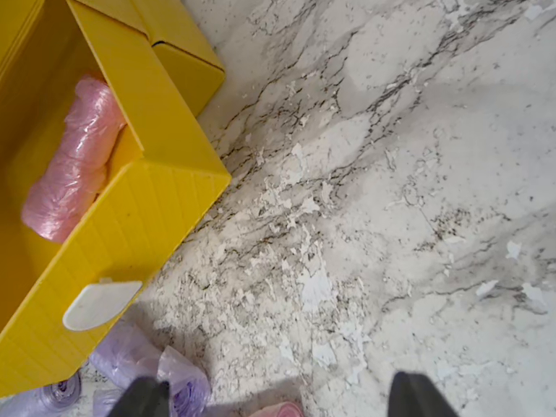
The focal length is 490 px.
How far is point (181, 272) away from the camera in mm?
383

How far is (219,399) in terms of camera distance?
349 mm

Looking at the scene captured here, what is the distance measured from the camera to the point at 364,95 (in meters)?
0.299

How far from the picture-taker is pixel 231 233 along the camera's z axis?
0.356 m

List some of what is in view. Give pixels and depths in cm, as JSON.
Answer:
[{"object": "drawer", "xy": [32, 338], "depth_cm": 26.8}]

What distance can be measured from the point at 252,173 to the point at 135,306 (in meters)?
0.152

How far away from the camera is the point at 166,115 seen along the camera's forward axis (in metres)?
0.248

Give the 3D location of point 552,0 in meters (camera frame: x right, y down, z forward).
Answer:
(0.139, -0.099, 0.238)

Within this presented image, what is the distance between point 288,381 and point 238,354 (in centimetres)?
4.2

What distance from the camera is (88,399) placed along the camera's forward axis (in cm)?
43.6

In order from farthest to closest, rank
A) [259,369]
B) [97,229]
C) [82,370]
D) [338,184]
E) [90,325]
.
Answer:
[82,370] > [259,369] > [338,184] > [90,325] > [97,229]

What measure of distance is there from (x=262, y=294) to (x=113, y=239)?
0.123 m

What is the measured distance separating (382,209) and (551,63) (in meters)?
0.113

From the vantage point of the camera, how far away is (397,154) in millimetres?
283

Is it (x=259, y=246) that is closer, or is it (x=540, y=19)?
(x=540, y=19)

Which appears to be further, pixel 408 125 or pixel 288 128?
pixel 288 128

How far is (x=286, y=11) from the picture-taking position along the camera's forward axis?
0.342 m

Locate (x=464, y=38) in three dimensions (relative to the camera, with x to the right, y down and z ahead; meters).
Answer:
(0.104, -0.089, 0.264)
